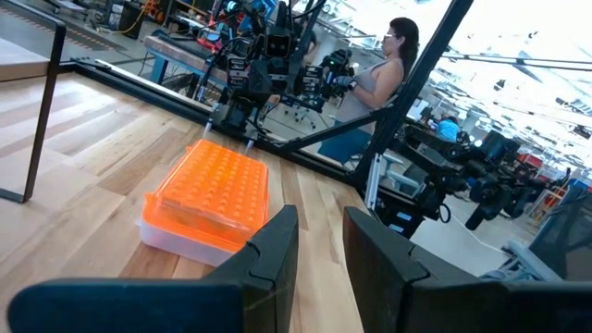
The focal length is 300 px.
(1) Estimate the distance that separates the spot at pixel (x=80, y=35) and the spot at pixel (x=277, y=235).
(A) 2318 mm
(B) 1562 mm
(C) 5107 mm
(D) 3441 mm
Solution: C
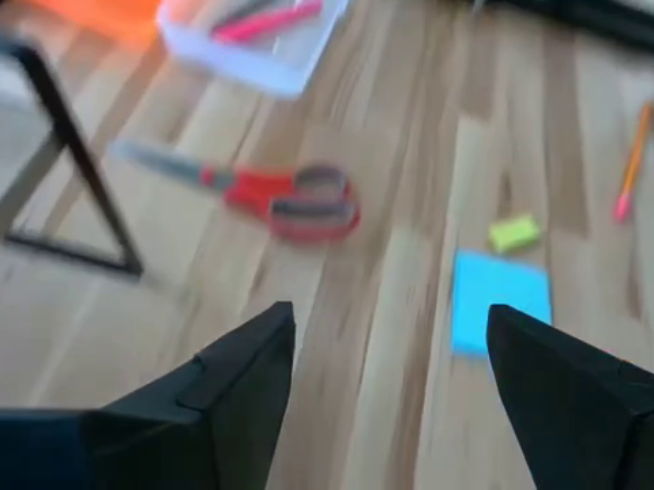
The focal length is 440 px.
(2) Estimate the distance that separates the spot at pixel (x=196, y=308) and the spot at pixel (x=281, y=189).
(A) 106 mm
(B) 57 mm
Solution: A
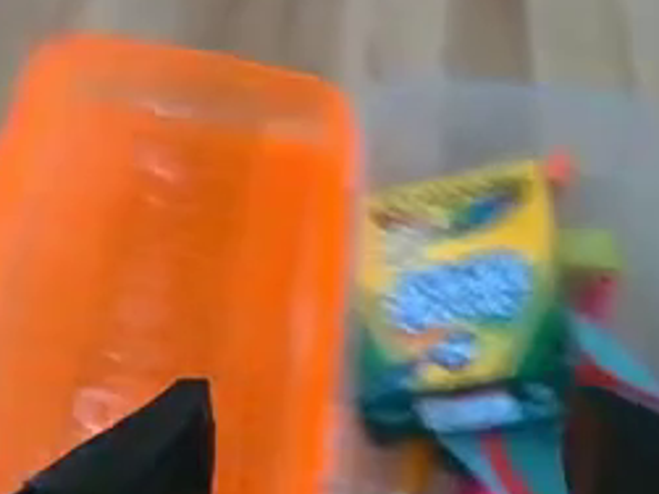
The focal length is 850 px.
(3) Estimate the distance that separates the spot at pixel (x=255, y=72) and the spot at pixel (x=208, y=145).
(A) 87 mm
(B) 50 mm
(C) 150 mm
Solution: B
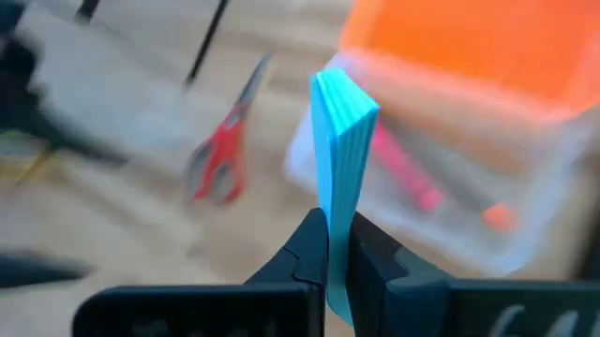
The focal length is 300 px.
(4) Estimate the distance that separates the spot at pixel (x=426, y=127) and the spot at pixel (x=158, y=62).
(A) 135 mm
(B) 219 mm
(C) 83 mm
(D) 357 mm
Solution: D
